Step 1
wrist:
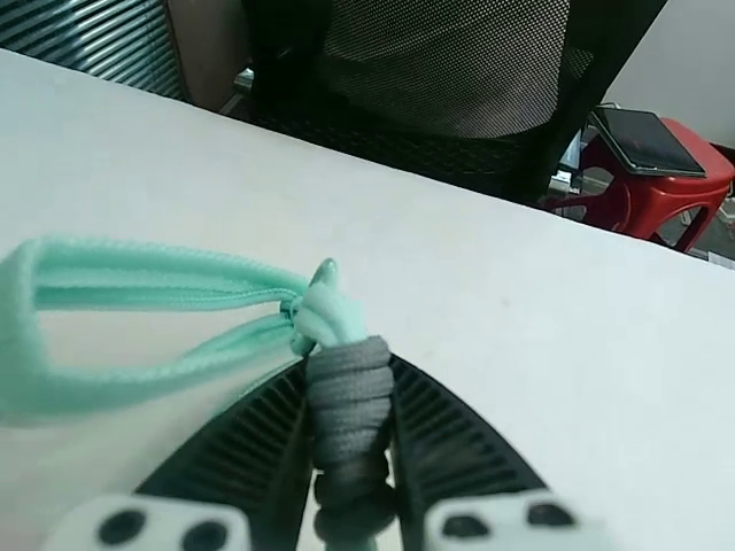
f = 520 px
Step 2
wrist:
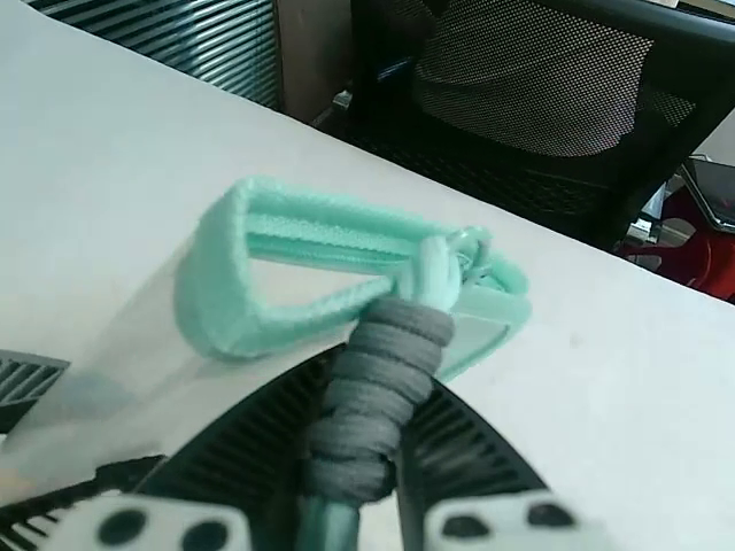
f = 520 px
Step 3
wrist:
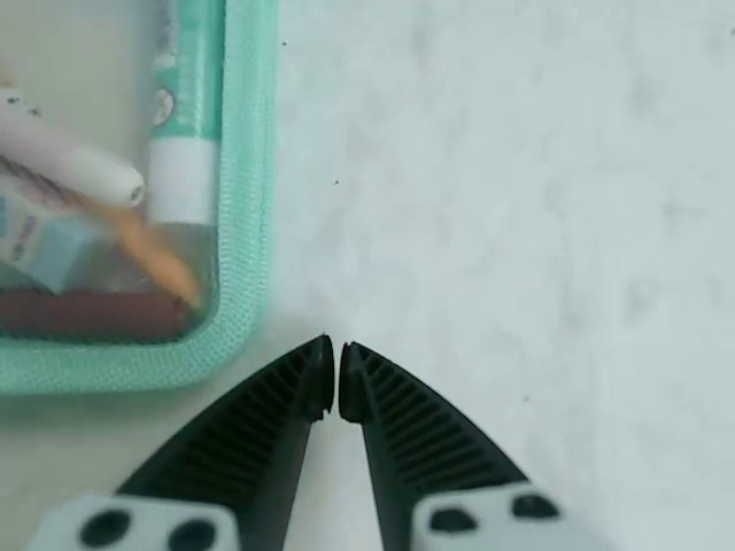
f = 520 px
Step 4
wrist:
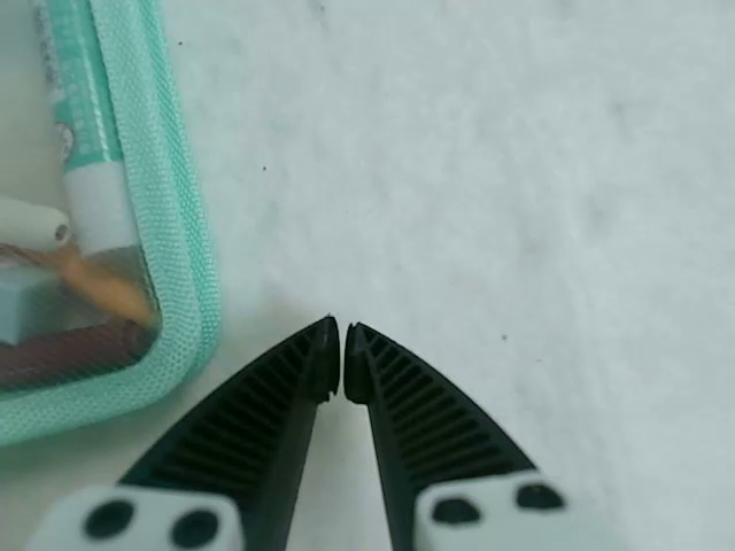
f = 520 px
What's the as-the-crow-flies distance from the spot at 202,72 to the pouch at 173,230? about 6.3cm
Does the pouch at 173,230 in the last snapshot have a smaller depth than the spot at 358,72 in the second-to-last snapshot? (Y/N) Y
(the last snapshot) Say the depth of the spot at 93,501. about 7.6cm
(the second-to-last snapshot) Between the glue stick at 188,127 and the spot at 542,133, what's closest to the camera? the glue stick at 188,127
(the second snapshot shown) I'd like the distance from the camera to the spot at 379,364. about 11.0cm
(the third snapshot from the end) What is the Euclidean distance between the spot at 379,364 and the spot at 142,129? about 48.5cm
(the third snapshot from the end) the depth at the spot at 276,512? about 8.8cm
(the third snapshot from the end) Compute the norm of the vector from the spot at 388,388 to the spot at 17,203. about 43.0cm
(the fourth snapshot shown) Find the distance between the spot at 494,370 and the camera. about 16.1cm
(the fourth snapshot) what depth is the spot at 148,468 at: about 8.7cm
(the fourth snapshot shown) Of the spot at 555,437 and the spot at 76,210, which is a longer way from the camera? the spot at 555,437
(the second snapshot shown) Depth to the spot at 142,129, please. about 50.5cm
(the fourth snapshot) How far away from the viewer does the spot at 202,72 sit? about 16.7cm
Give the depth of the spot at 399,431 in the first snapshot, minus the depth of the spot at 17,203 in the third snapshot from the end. -31.0cm
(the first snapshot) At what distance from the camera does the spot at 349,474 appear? about 11.2cm
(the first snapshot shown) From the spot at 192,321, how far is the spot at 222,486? about 25.7cm
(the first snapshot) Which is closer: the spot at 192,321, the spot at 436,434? the spot at 436,434
